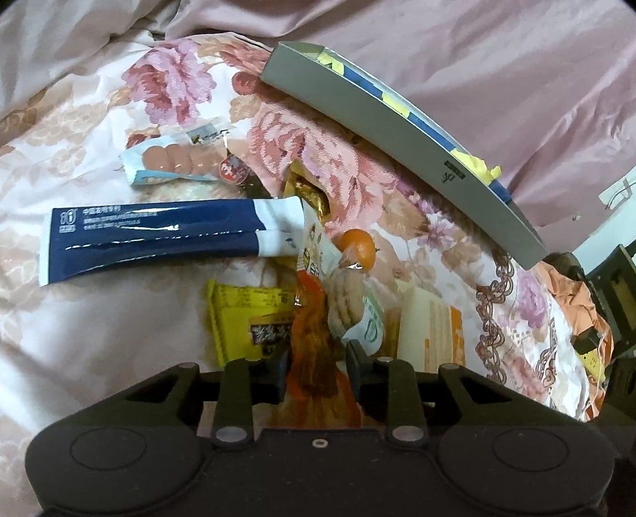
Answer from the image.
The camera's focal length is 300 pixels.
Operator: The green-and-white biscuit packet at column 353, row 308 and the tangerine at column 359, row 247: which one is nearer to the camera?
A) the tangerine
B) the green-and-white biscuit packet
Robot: B
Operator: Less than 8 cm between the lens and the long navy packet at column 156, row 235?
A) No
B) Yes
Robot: A
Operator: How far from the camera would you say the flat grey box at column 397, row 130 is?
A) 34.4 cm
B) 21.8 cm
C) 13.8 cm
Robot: B
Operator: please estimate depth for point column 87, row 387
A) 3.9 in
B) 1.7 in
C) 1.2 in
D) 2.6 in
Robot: A
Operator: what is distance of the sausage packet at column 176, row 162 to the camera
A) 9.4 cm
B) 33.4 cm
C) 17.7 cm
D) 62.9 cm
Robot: C
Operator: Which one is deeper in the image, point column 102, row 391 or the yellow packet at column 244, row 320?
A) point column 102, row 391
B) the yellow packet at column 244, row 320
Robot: B
